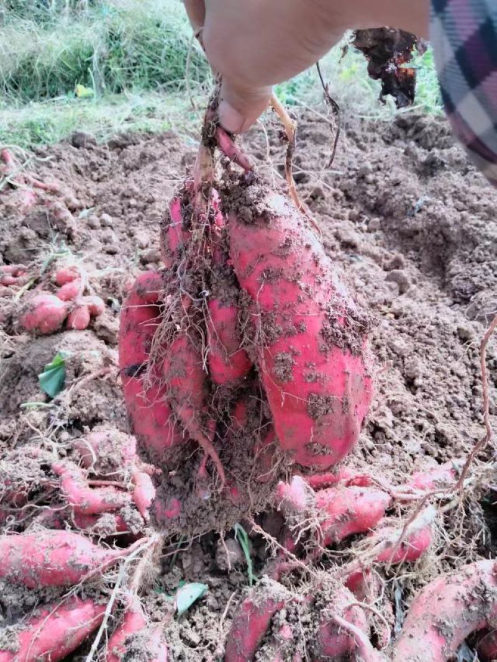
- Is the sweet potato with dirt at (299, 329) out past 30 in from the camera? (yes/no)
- No.
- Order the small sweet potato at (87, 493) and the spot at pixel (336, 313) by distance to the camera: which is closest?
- The nearer one is the spot at pixel (336, 313).
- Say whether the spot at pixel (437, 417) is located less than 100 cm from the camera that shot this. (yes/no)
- Yes.
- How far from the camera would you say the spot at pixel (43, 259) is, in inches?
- Depth: 35.9 in.
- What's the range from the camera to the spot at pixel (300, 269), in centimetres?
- I'd estimate 52.5 cm.
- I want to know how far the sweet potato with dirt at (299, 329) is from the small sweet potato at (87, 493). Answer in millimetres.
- It's about 284 mm.
